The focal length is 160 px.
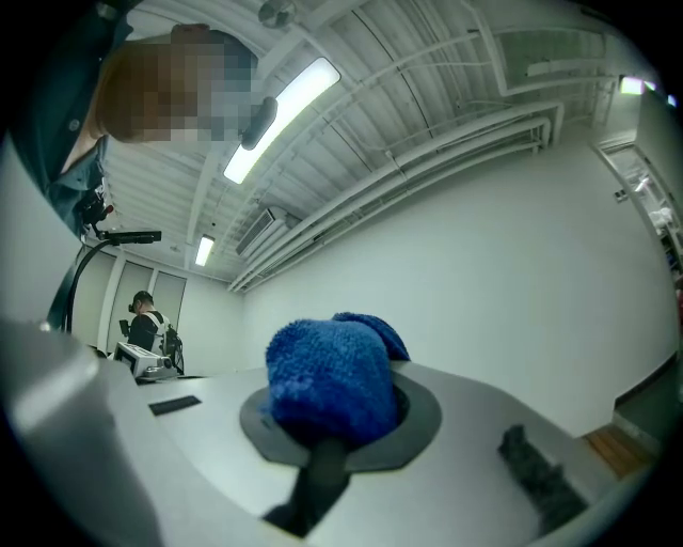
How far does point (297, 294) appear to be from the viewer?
2.389 metres

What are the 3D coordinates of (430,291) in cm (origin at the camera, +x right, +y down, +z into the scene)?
(69.7, 12.6, 118.7)

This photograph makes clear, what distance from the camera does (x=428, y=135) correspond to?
1140mm

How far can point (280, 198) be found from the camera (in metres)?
1.867

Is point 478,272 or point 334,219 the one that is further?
point 334,219

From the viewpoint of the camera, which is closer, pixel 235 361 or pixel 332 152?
pixel 332 152

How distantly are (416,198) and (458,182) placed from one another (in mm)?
439

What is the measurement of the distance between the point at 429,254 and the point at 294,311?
1963 mm

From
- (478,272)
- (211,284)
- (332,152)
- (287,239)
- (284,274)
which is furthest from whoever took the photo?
(211,284)

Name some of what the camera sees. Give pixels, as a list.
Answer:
- cloth (326, 379)

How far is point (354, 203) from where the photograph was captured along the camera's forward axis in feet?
5.010

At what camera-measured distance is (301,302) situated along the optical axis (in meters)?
2.265

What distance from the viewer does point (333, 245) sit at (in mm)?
2133

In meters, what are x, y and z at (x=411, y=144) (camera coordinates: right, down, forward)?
(0.673, -1.288, 1.260)

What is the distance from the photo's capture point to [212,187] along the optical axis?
60.83 inches

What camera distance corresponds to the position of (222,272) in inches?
141.34

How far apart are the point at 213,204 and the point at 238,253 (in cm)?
97.8

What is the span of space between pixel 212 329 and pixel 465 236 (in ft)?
16.145
